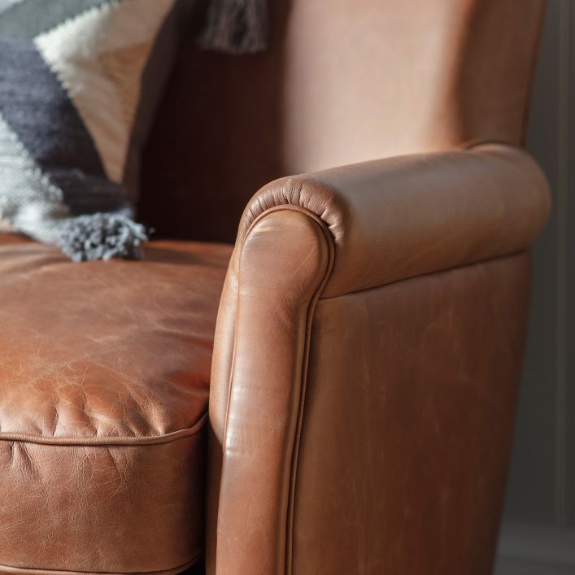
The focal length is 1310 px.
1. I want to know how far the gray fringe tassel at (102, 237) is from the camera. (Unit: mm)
It's 1257 mm away.
